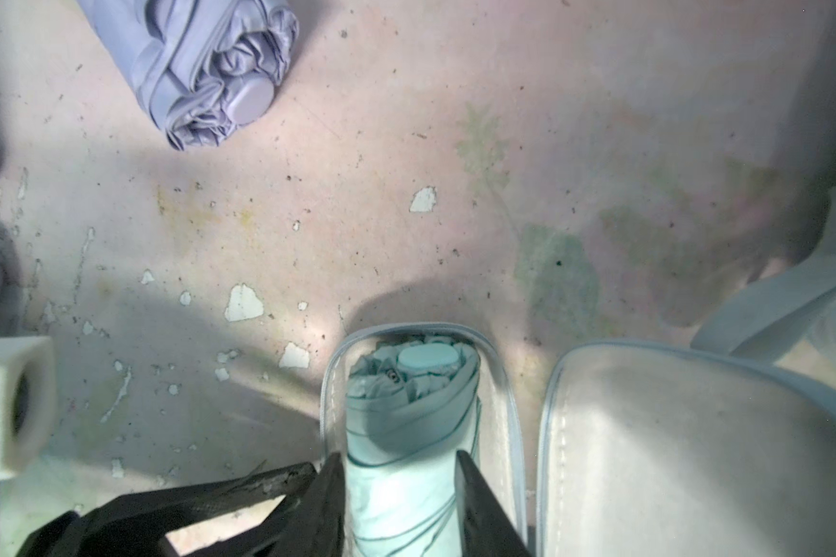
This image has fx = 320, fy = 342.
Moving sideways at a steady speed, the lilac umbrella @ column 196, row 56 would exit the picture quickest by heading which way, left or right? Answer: Left
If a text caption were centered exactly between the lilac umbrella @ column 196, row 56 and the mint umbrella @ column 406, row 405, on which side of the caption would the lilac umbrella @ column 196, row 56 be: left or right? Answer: Left
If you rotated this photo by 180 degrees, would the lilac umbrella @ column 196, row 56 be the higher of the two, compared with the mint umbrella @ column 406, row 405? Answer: No
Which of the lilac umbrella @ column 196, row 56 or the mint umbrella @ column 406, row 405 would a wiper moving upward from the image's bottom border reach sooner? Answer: The mint umbrella
